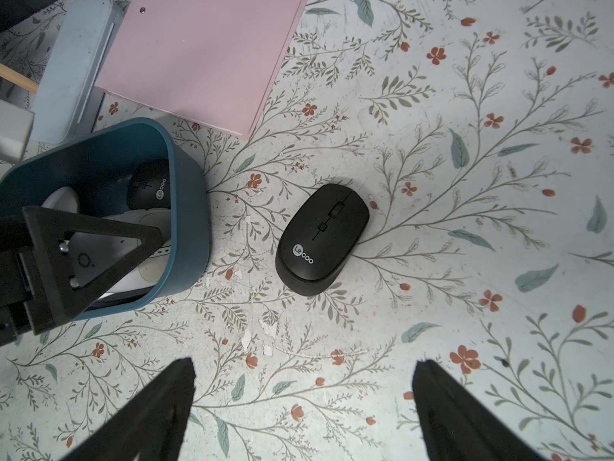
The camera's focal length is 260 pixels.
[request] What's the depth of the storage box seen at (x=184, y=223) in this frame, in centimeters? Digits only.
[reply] 22
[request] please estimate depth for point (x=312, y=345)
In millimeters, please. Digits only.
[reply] 233
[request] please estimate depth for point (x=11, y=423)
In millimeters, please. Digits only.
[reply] 309
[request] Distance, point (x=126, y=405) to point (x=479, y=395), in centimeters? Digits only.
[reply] 23
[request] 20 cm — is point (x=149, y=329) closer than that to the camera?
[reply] no
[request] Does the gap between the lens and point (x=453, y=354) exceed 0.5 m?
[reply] no
